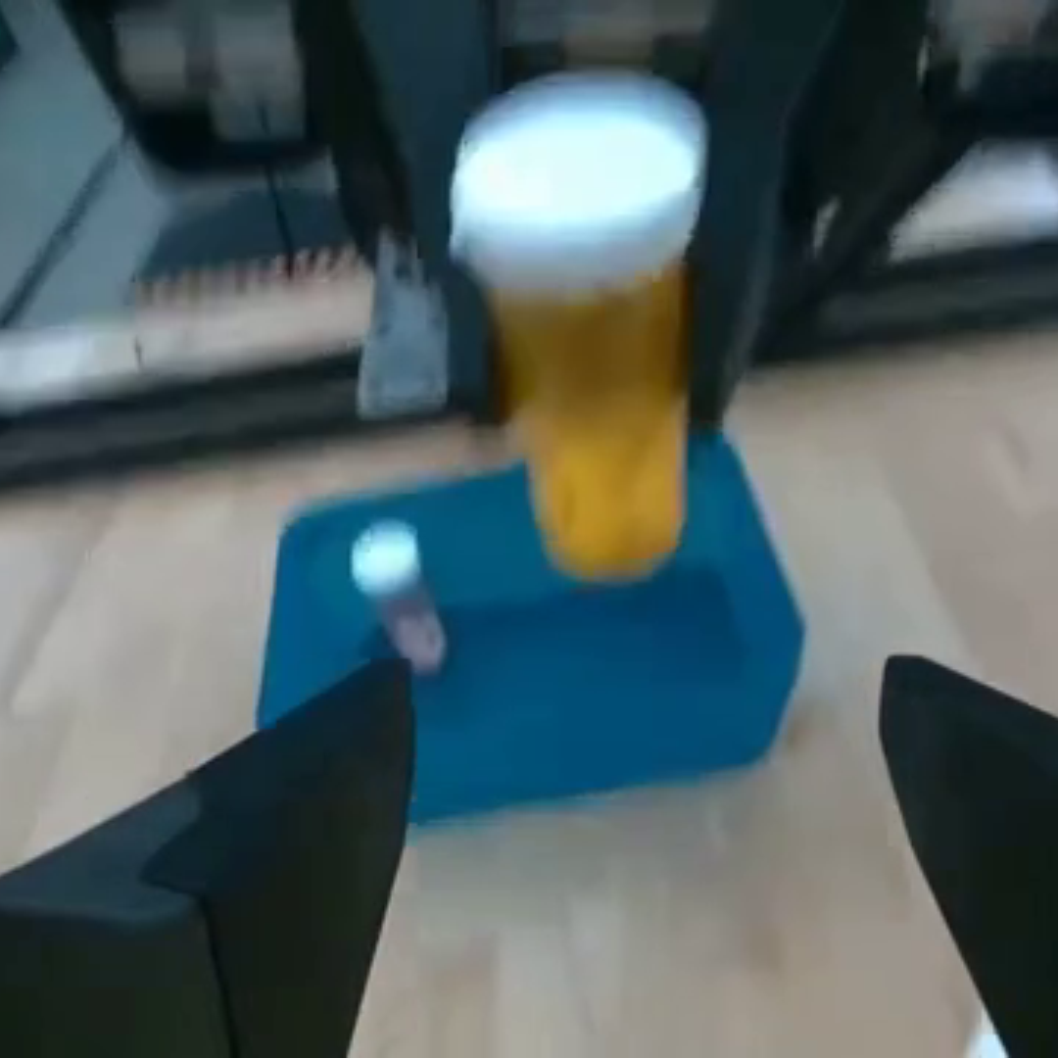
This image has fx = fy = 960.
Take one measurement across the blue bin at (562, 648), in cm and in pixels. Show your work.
Actual span ≈ 18.3 cm
Edges: (261, 683), (788, 590)
Span in the image = √((788 - 261)² + (683 - 590)²) = 535 px
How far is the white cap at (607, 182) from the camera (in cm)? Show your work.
Actual span ≈ 2.7 cm
Edges: (454, 182), (700, 182)
Span in the image = 700 - 454 = 246 px
Distance from the camera = focal length · actual span / span in the image = 960 · 2.7 / 246 = 10.5 cm
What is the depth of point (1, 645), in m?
0.46
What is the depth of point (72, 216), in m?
2.96
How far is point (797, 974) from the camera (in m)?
0.30
